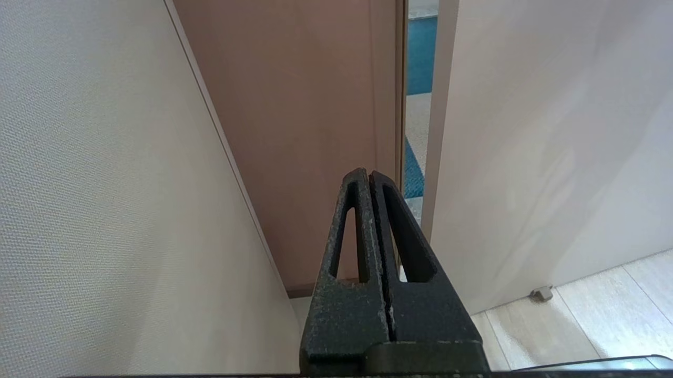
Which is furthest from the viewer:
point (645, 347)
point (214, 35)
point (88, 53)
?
point (645, 347)

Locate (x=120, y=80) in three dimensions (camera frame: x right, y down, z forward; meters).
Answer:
(-0.200, -0.104, 0.311)

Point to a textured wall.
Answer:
[105,210]

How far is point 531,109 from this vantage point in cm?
52.2

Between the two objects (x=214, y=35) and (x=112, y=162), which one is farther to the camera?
(x=214, y=35)

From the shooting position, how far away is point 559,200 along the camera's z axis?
26.69 inches

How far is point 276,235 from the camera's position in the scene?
846mm

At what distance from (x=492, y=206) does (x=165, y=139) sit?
1.829 feet

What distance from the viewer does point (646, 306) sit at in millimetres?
831

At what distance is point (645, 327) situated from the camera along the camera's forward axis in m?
0.798

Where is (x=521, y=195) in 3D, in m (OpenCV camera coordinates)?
(0.341, 0.002, 0.643)

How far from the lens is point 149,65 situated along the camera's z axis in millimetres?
372

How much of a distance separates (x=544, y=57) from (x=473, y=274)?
49.1 centimetres

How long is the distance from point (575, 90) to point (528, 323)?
58.6 centimetres

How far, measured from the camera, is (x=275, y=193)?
2.482 ft

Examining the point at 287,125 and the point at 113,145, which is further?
the point at 287,125

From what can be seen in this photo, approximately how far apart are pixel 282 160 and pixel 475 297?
23.03 inches

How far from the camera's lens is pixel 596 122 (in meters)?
0.567
